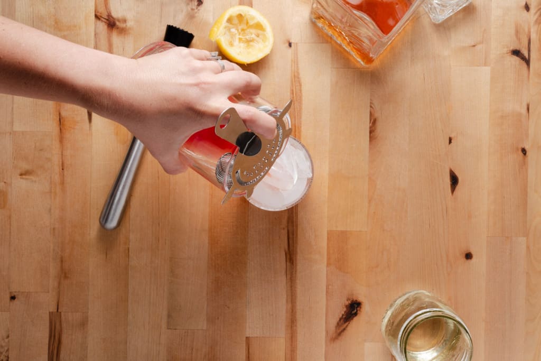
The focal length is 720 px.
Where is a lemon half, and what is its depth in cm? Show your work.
Location: (242, 35)
Opposite edges: (216, 21), (270, 48)
Size in the image = sqrt((270 - 216)**2 + (48 - 21)**2) = 60 px
Actual size ~ 6.3 cm
Depth = focal length * actual size / size in the image = 720 * 6.3 / 60 = 75.6 cm
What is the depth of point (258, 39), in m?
0.743
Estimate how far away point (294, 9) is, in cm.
75.2
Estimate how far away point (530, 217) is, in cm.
76.9
